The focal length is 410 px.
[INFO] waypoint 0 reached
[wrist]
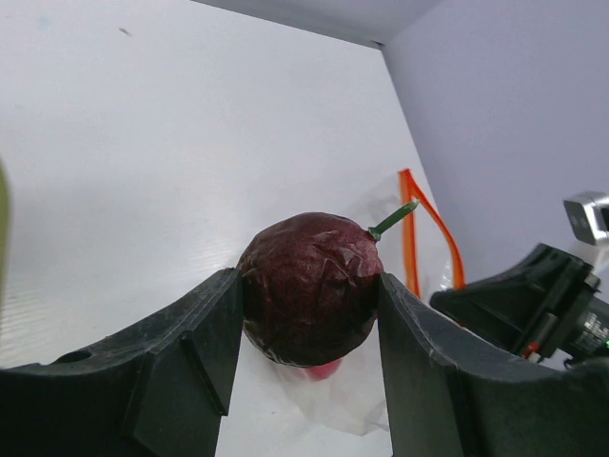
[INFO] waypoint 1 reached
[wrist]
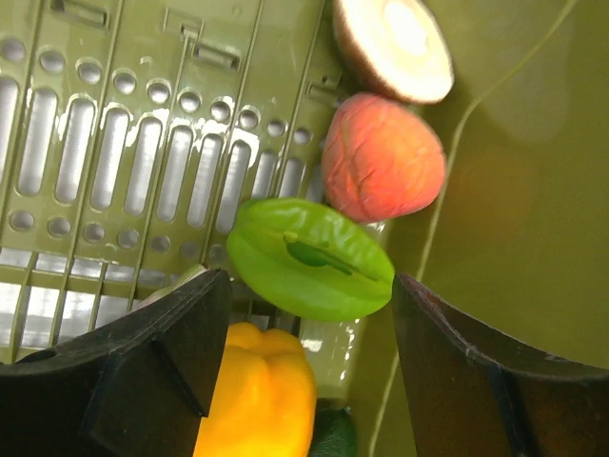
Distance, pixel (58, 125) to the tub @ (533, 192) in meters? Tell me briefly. Looks like 0.224 m.
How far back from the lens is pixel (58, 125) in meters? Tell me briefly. Looks like 0.206 m.
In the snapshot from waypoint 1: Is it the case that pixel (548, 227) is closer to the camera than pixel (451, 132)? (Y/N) Y
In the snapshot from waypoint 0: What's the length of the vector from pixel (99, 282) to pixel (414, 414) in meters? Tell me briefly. Just about 0.383 m.
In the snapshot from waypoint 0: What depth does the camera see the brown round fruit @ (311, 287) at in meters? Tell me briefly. The brown round fruit @ (311, 287) sits about 0.133 m away.
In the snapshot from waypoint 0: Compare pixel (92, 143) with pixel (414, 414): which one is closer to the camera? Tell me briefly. Pixel (414, 414) is in front.
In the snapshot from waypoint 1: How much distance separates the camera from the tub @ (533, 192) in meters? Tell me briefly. Somewhere near 0.173 m.
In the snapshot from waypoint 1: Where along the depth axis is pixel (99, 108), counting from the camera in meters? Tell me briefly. 0.210 m, roughly.
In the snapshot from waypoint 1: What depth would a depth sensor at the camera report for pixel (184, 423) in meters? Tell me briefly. Roughly 0.107 m.
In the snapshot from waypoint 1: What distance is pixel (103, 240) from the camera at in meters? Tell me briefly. I'd say 0.220 m.
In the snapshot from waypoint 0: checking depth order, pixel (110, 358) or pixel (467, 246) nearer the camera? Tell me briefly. It's pixel (110, 358).
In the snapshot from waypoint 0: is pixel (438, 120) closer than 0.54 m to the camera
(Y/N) N
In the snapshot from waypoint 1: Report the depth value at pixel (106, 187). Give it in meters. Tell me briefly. 0.218 m or so.
